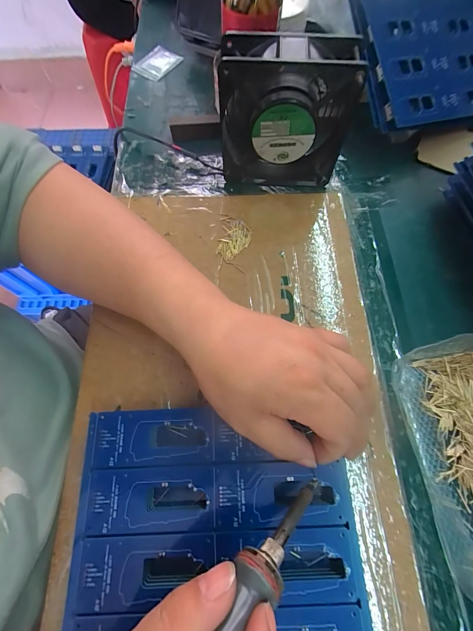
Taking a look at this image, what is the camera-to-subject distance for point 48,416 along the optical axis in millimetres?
233

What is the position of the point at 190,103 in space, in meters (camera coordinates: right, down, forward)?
(-0.061, -0.280, 0.376)

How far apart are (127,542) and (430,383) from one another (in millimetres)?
265

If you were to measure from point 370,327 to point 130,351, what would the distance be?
8.75 inches

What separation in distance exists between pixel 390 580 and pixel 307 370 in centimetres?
17.0

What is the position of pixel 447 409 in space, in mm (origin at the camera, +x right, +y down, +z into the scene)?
(175, 78, 235)

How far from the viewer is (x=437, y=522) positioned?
21.1 cm

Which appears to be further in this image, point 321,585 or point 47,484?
point 47,484

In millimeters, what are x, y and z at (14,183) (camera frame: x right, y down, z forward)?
(-172, -102, 220)

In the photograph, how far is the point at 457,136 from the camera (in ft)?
1.15

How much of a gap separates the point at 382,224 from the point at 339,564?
30.3 cm

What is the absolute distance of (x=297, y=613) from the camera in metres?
0.18

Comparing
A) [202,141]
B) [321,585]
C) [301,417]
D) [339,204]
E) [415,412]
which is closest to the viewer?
[301,417]

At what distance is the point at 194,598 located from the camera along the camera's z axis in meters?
0.13

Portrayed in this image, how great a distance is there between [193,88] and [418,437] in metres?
0.48

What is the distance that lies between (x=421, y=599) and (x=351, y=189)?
0.36m

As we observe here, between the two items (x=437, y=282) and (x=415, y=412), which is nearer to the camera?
(x=415, y=412)

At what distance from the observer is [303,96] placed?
0.25m

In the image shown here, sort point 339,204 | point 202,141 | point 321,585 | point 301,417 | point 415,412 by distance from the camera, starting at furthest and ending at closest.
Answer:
point 202,141
point 339,204
point 415,412
point 321,585
point 301,417

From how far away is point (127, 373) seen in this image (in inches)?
10.01

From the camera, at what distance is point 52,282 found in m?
0.26

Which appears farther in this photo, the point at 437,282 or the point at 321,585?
the point at 437,282

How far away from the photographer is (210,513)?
0.20 meters
